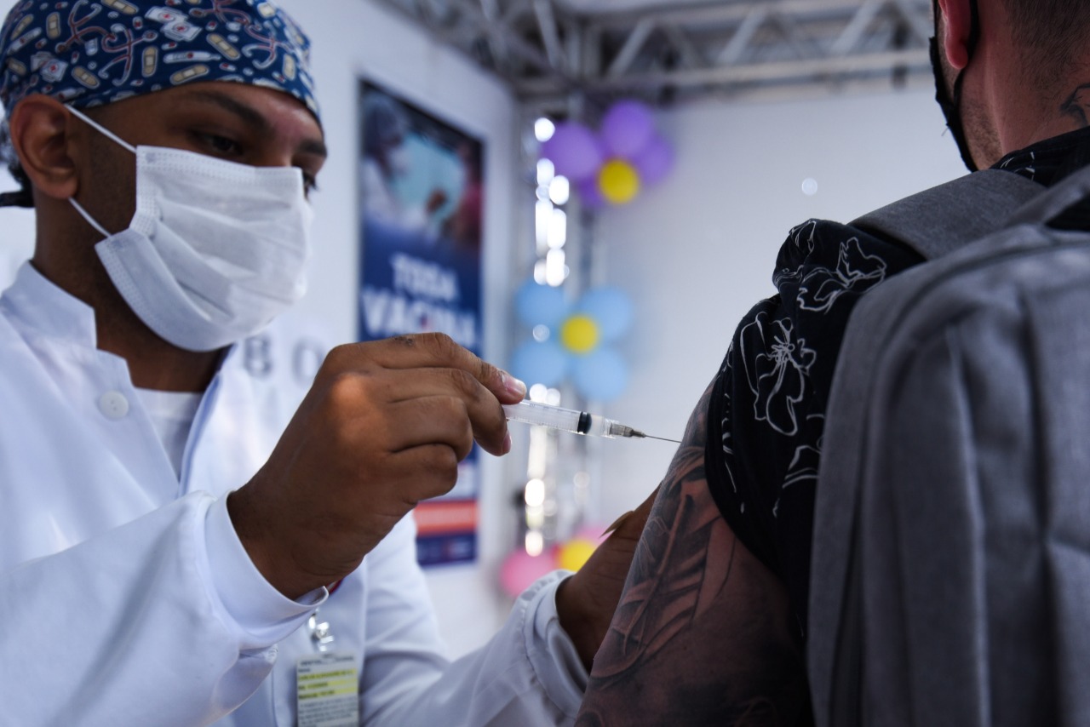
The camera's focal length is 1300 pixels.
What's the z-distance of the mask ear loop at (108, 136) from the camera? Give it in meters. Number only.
0.876

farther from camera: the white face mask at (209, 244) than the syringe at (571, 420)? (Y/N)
Y.

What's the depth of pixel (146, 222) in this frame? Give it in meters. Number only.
0.874

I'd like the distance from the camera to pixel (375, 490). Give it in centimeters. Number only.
68.9

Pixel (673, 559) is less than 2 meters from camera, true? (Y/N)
Y.

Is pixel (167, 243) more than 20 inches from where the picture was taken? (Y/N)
Y.

